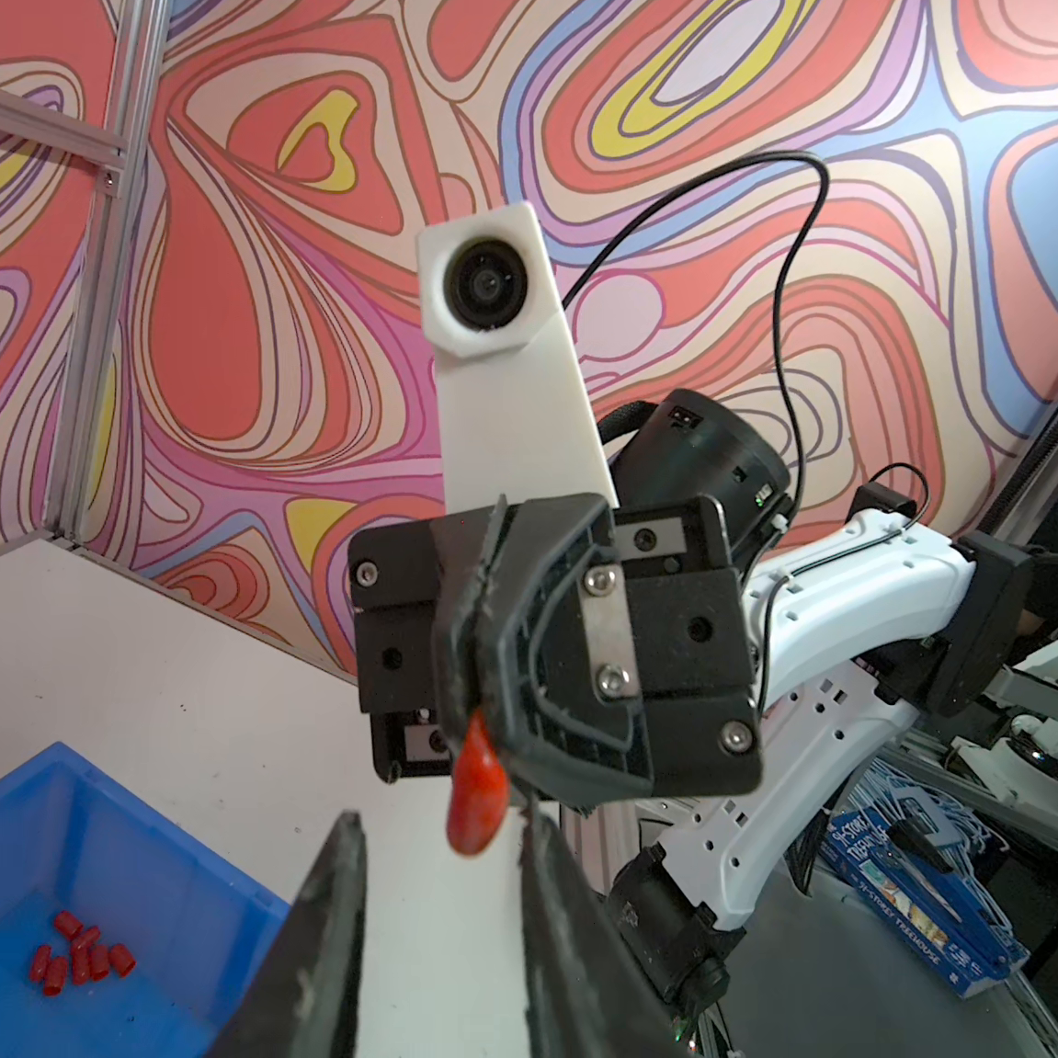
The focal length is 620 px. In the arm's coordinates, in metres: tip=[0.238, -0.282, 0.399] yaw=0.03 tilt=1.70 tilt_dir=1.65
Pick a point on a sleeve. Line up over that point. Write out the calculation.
Sleeve: pixel (477, 795)
Spot straight below the gripper: (439, 845)
Offset right in the picture ≈ 0.001 m
Offset up in the picture ≈ -0.002 m
Picture right, in the arm's axes = (cos(yaw), sin(yaw)) = (cos(0.03), sin(0.03)) = (1.000, 0.030)
Picture up, in the arm's axes = (-sin(yaw), cos(yaw)) = (-0.030, 1.000)
Move = offset right · picture right + offset up · picture up = 0.001 · (1.000, 0.030) + (-0.002) · (-0.030, 1.000) = (0.001, -0.002) m
Goal = tip + move = (0.238, -0.282) + (0.001, -0.002) = (0.239, -0.284) m
Distance to move = √(0.001² + (-0.002)²) = 0.002 m
Lined up before moving (within 0.02 m)? 0.002 < 0.02, so yes
